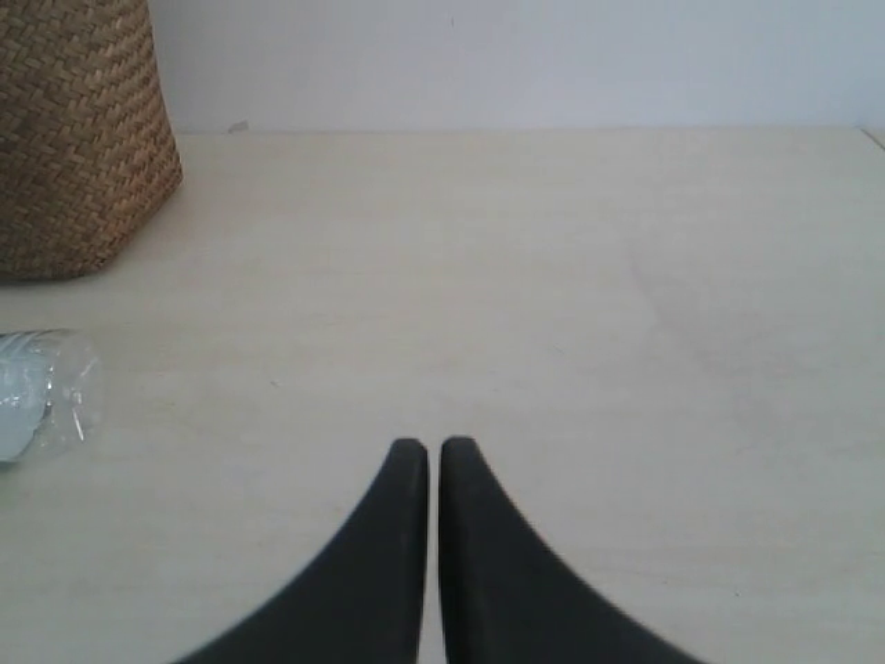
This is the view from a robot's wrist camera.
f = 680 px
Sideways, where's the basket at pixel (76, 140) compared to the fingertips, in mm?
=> Left by 226 millimeters
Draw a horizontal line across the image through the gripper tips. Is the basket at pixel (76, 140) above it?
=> Yes
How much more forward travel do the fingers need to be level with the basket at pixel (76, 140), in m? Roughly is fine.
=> 0.35 meters
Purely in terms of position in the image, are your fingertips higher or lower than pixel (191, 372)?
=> Lower
